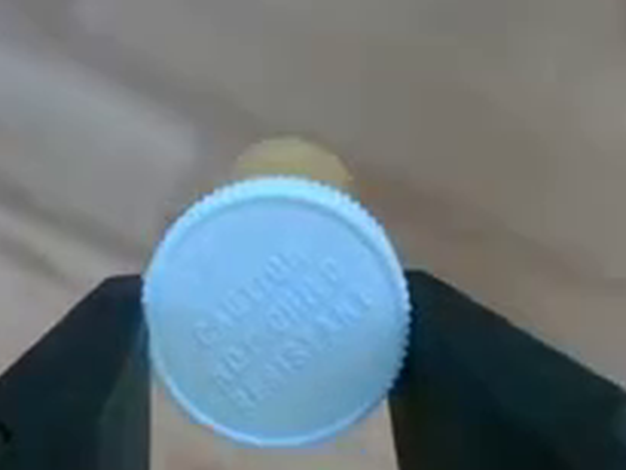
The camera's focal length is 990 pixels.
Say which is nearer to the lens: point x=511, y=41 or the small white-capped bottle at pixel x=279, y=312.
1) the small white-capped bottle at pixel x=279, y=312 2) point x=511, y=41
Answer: 1
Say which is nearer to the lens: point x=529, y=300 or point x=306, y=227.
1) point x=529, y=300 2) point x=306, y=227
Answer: 2
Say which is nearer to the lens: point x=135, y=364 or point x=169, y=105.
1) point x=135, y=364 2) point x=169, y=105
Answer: 1
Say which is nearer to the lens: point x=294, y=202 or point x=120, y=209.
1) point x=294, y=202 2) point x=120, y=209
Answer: 1
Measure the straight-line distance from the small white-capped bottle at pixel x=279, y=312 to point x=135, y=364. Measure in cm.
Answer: 1.9cm
